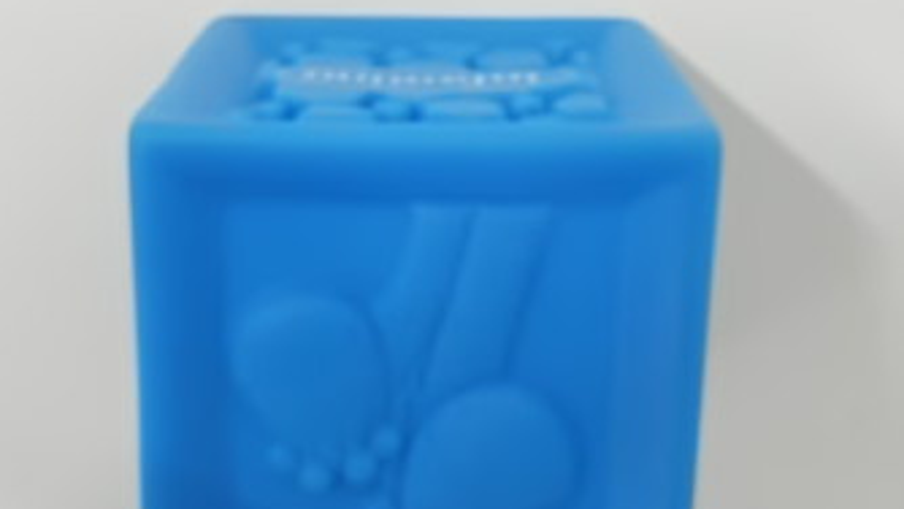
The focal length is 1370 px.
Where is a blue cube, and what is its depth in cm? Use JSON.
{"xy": [426, 234], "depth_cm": 12.3}
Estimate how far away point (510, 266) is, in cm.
12.4
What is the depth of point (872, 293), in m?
0.18
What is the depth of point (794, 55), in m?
0.17
